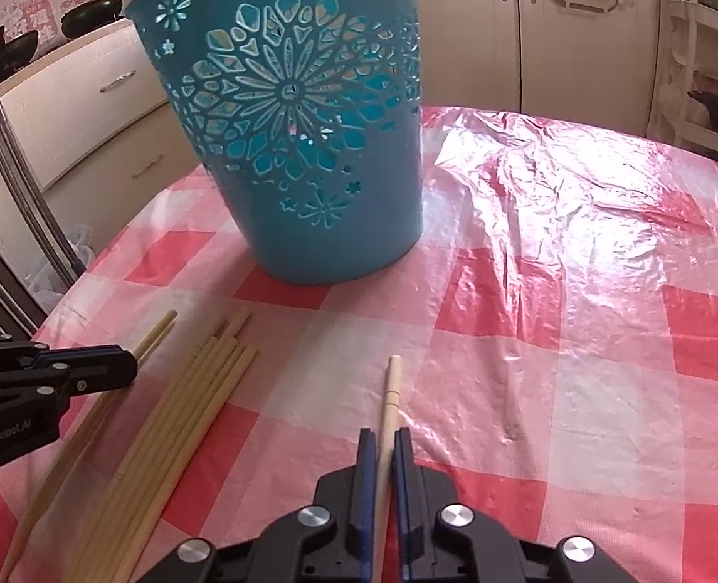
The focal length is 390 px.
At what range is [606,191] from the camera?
21.2cm

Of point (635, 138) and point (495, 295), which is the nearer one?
point (495, 295)

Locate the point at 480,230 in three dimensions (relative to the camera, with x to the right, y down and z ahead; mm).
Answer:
(65, -34, 201)

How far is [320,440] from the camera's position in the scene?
130 millimetres

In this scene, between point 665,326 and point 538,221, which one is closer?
point 665,326

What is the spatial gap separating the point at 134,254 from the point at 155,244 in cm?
2.0

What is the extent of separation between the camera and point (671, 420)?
102 mm

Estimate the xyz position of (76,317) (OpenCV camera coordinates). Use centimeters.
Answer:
(-20.5, 1.0, 22.4)

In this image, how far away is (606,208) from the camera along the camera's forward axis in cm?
19.9

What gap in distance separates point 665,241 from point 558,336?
111 mm

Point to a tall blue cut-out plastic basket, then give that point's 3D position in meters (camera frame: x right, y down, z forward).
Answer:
(299,135), at (-0.022, -0.058, 0.133)

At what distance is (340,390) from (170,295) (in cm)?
13.4

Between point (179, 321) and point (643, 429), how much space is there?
0.731 ft

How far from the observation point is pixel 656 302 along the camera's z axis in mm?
142

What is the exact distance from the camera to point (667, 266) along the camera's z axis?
6.19 inches

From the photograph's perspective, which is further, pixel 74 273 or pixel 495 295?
pixel 74 273

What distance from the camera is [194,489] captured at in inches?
4.81

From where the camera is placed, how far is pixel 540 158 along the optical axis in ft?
0.828
